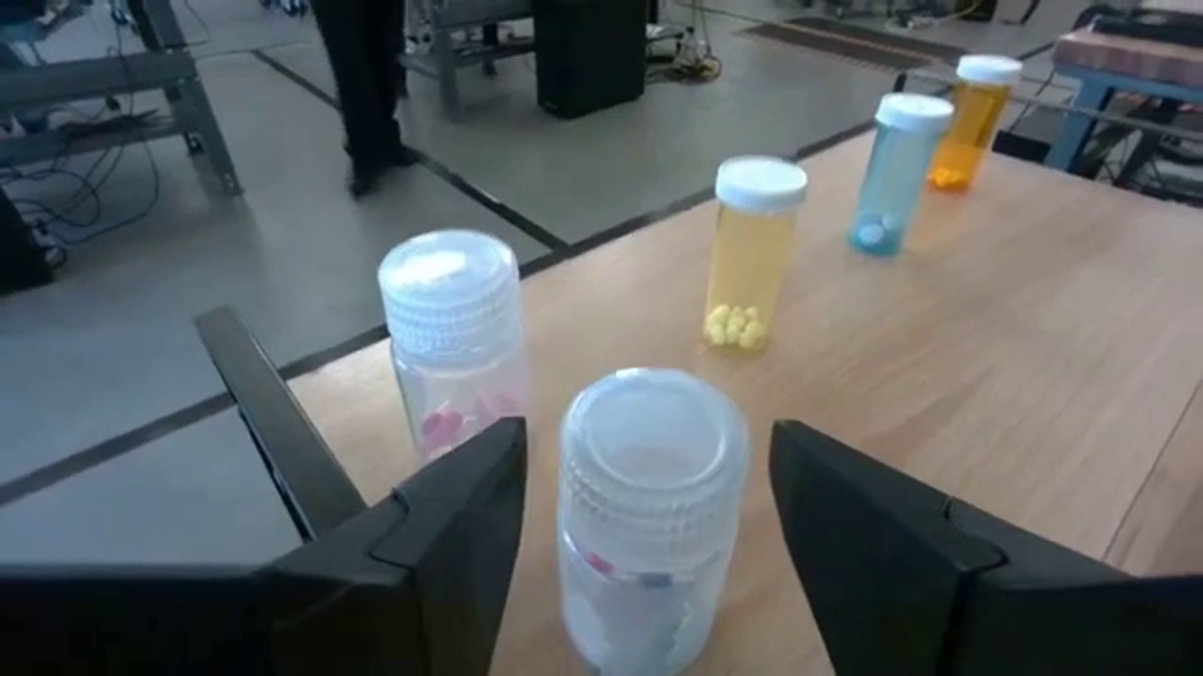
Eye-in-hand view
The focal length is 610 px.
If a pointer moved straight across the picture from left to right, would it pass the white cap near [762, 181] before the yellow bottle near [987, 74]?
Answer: yes
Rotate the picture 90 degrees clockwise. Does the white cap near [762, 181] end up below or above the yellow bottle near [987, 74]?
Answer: above
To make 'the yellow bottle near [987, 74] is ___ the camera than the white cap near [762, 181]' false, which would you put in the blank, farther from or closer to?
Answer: closer to
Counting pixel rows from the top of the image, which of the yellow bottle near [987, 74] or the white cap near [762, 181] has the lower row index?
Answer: the yellow bottle
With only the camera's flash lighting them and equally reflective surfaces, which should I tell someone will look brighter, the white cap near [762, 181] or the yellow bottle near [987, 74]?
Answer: the white cap
